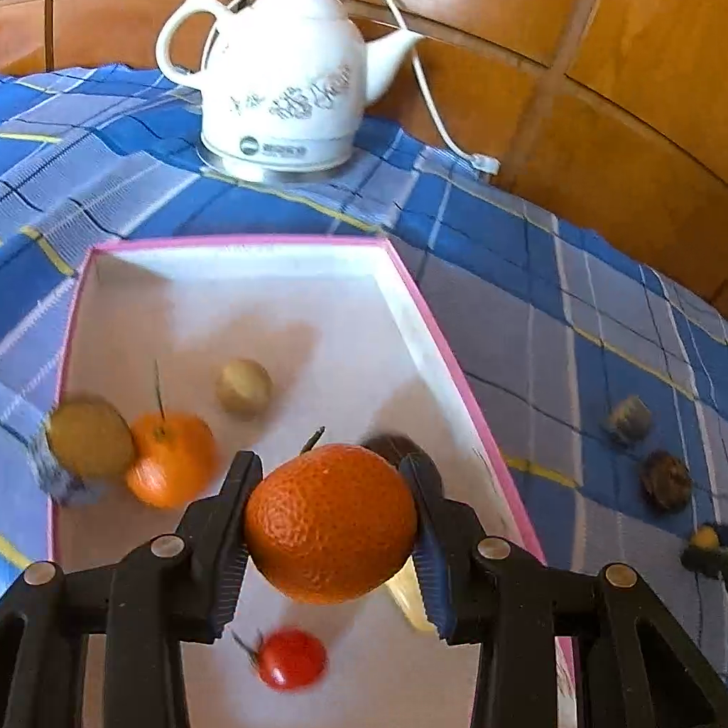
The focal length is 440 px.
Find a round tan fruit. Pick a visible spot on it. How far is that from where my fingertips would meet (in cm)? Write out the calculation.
Where the fingertips would meet: at (327, 462), depth: about 13.1 cm
Round tan fruit: at (245, 387), depth: about 19.3 cm
Ahead = object depth - fingertip depth = 19.3 - 13.1 = 6.2 cm
Right of the fingertips: about -3.7 cm
Down from the fingertips: about -1.8 cm
Straight-line distance = sqrt(ahead^2 + right^2 + down^2) = sqrt(6.2^2 + (-3.7)^2 + (-1.8)^2) = 7.4 cm
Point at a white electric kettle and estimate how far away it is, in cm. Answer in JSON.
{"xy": [286, 85], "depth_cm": 29.6}
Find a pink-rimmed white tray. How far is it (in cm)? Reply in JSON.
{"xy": [261, 295], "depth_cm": 26.0}
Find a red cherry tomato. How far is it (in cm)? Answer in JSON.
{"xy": [291, 658], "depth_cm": 12.0}
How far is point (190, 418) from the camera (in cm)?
16.4
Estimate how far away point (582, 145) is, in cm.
42.0
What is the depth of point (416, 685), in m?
0.137
